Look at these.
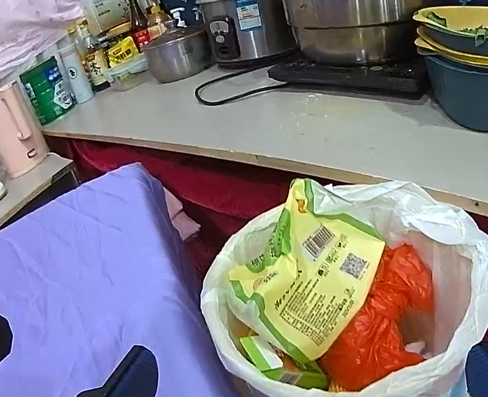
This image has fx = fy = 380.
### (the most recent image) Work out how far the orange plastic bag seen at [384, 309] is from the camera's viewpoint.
about 33.5 cm

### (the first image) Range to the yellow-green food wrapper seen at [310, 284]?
about 33.5 cm

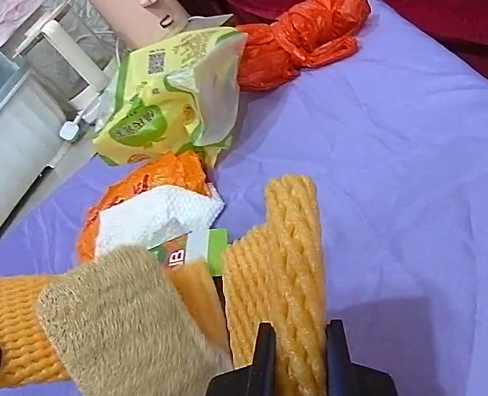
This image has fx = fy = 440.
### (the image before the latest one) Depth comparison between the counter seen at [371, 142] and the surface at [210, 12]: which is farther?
the surface at [210, 12]

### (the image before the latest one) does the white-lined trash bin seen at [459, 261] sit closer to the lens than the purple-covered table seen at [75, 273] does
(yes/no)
yes

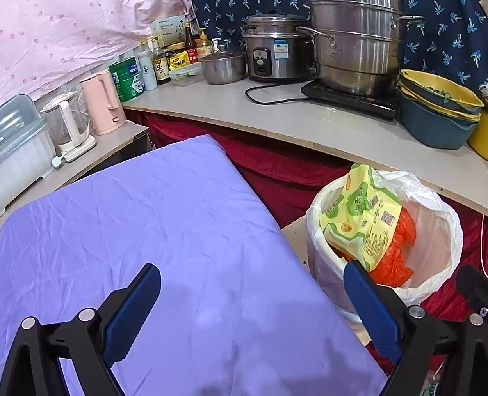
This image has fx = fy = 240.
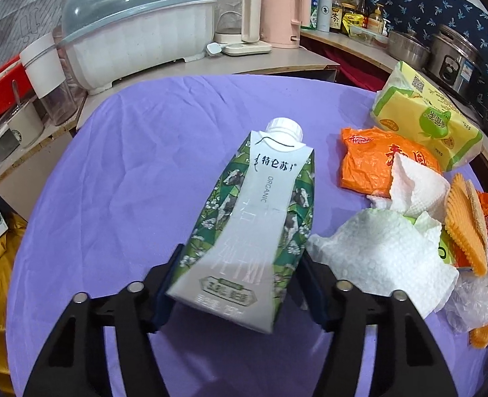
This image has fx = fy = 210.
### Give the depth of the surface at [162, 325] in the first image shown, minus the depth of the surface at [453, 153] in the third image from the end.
12.0 cm

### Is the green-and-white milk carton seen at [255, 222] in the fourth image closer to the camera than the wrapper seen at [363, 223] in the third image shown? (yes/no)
yes

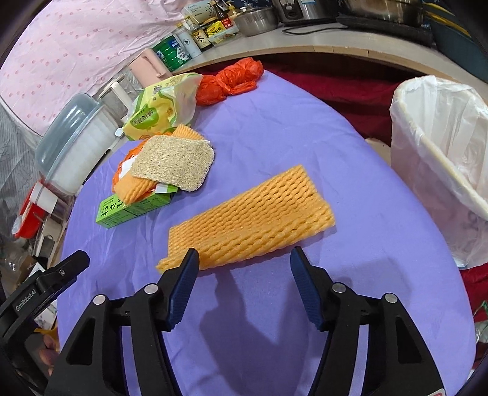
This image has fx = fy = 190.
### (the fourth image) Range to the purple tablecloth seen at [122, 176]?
about 16.4 cm

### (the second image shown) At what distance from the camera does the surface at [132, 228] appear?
about 34.0 cm

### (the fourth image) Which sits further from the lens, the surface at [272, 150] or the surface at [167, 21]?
the surface at [167, 21]

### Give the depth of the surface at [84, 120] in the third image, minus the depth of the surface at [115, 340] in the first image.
42.1 cm

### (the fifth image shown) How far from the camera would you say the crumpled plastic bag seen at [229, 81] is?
about 28.5 cm

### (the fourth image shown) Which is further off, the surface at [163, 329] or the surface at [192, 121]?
the surface at [192, 121]

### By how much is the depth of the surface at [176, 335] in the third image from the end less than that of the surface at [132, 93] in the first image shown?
75.1 cm

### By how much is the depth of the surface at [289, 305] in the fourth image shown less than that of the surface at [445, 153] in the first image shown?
29.7 cm

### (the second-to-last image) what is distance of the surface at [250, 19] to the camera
about 37.2 cm

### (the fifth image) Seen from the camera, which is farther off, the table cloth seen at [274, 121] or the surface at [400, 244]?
the table cloth seen at [274, 121]

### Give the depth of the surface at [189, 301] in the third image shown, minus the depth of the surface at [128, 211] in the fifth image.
7.0 cm

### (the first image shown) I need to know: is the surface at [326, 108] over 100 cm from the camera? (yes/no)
no

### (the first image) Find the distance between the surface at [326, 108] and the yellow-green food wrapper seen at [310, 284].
about 33.3 cm

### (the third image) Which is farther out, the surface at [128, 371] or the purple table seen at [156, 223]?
the purple table seen at [156, 223]

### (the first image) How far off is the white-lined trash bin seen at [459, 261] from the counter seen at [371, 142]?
about 20.6 cm

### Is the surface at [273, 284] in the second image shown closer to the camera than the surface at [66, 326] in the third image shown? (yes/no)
no

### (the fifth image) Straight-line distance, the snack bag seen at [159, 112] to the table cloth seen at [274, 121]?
about 17.9 cm

